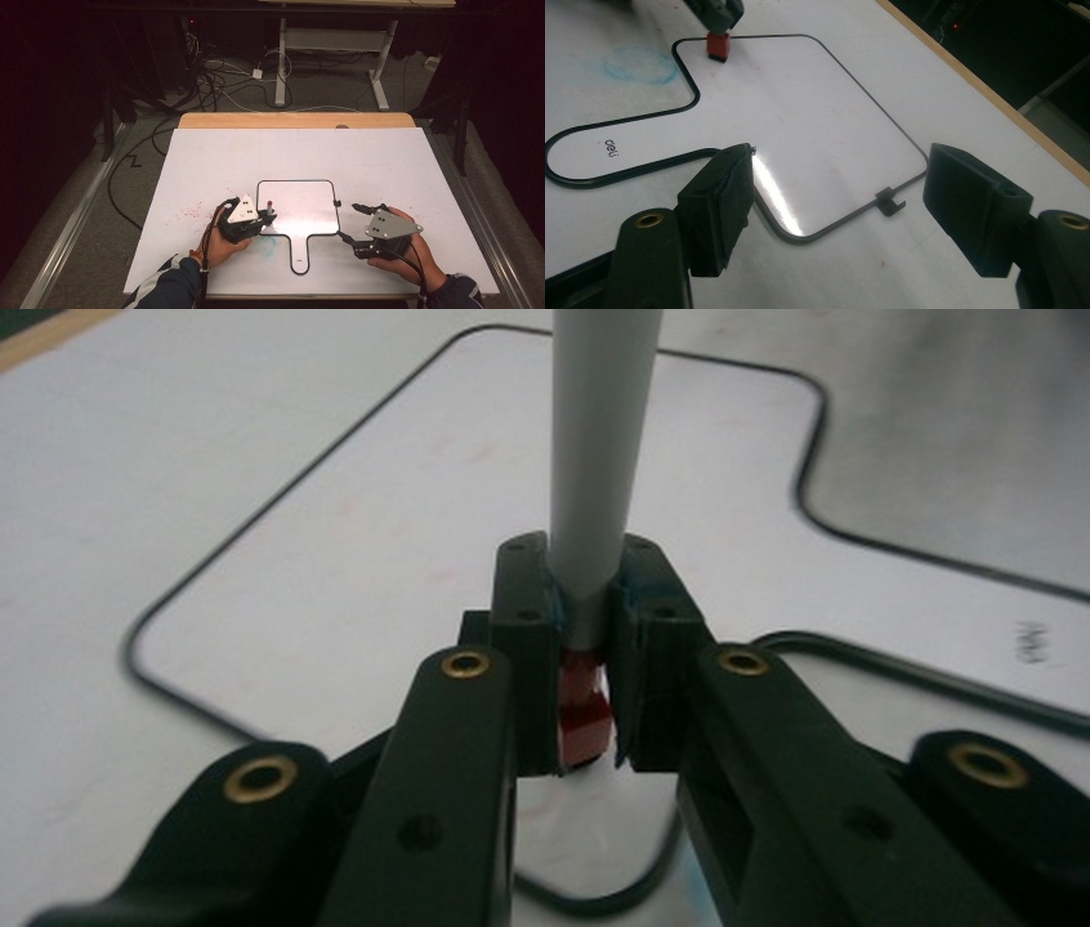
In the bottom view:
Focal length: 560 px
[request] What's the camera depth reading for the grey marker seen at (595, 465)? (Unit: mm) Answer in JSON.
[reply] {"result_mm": 79}
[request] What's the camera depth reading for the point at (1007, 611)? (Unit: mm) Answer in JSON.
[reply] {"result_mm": 140}
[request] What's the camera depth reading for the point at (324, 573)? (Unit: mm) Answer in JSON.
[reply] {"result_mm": 168}
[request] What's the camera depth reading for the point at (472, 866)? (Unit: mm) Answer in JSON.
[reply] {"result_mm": 46}
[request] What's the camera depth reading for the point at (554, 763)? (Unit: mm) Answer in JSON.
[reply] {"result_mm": 86}
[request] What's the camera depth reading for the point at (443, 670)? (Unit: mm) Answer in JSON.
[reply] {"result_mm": 74}
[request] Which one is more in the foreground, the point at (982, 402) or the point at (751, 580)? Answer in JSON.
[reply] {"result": "point at (751, 580)"}
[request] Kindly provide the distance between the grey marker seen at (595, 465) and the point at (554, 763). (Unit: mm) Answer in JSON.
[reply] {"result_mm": 45}
